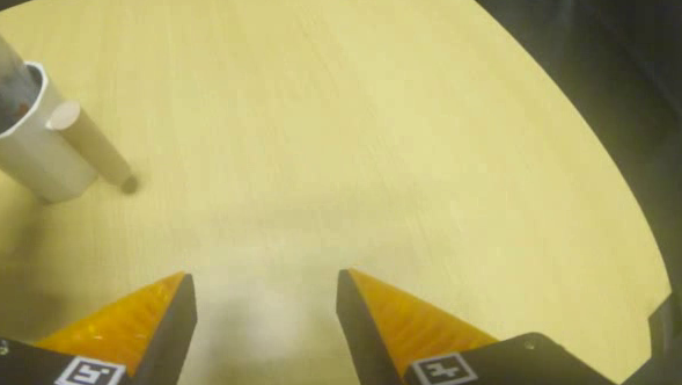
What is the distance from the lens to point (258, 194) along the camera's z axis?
266 mm

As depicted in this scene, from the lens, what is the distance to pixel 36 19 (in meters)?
0.319

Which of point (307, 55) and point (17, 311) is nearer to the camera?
point (17, 311)

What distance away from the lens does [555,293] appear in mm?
254

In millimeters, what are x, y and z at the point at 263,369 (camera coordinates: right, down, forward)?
(-42, 134, 215)

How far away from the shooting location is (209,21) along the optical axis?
34.1 centimetres

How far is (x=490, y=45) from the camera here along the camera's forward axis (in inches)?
14.48

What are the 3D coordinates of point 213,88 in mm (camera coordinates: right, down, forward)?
(-112, -103, 302)

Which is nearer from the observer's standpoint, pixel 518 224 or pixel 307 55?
pixel 518 224

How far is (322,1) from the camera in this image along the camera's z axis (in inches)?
14.70

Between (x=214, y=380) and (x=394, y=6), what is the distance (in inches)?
17.56

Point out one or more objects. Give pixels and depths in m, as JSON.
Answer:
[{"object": "white cup", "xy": [34, 137], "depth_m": 0.170}, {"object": "desk", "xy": [335, 130], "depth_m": 0.297}]

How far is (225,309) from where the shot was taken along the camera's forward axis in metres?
0.228

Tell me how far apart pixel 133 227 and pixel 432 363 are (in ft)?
0.760

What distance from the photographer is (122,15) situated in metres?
0.335

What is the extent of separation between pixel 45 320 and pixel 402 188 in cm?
29.2

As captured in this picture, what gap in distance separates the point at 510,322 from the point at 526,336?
17.8cm

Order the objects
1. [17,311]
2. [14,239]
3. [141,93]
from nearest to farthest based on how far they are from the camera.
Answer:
[17,311] < [14,239] < [141,93]
